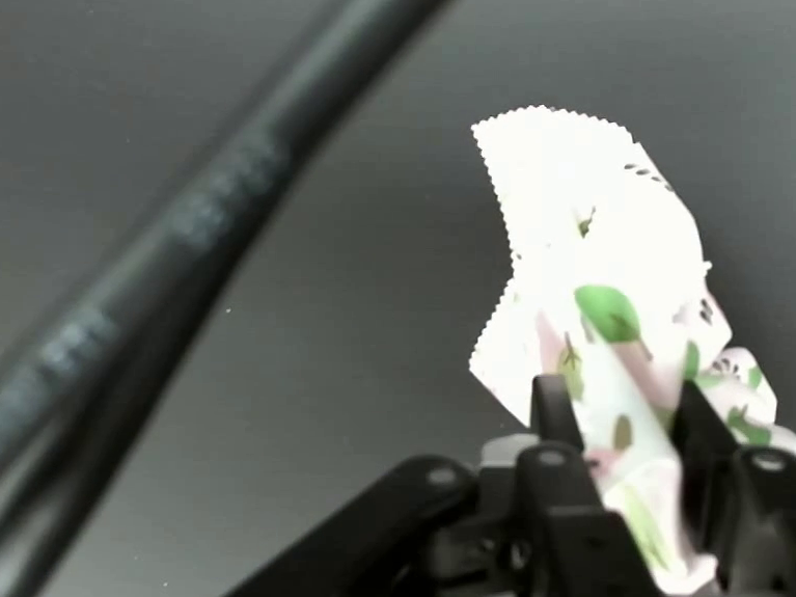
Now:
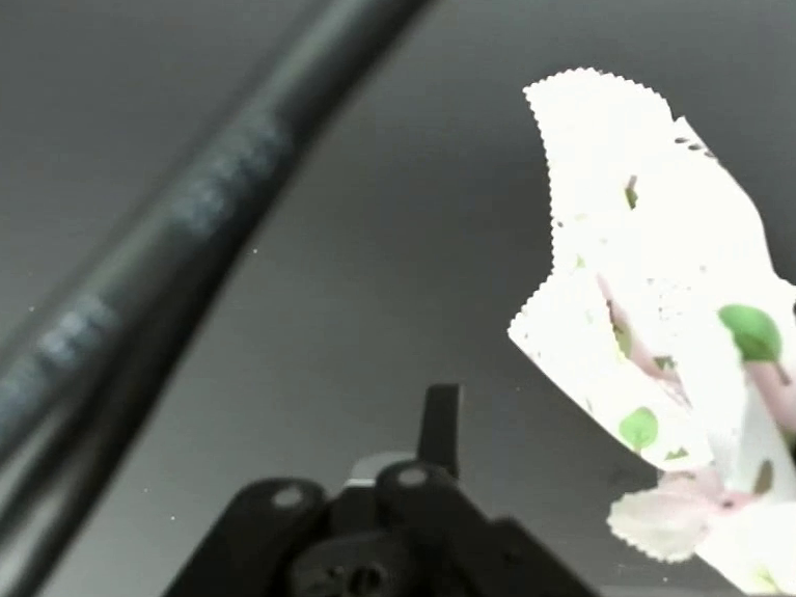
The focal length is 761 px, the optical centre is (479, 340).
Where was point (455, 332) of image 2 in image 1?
[427, 374]
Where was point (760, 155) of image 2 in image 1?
[711, 177]
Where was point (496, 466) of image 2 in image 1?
hidden
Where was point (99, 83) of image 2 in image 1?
[47, 156]
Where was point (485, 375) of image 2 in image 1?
[461, 414]
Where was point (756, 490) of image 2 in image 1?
moved
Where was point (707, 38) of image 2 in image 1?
[648, 69]
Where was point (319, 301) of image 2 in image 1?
[288, 355]
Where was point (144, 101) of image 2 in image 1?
[95, 170]
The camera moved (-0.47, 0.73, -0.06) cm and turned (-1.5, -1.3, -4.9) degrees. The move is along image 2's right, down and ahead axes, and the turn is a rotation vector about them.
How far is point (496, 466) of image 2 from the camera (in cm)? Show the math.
In image 1: hidden, so can't triangulate
Depth ≈ 31.7 cm
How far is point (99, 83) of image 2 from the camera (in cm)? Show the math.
In image 1: (47, 156)
Lens distortion: small
With the camera's turn undone = (47, 156) rotated by (1.5, 1.3, 4.9) degrees = (84, 102)
Parallax in y = 102 - 83 = 19 px
Pixels from centre = 102 - 340 = -238 px
Depth = (focal length × move down - pixels from centre × move ahead) / parallax = (761 × 0.73 - (-238) × (-0.06)) / 19 = (555.53 - 14.28) / 19 = 541.25 / 19 = 28.5 cm
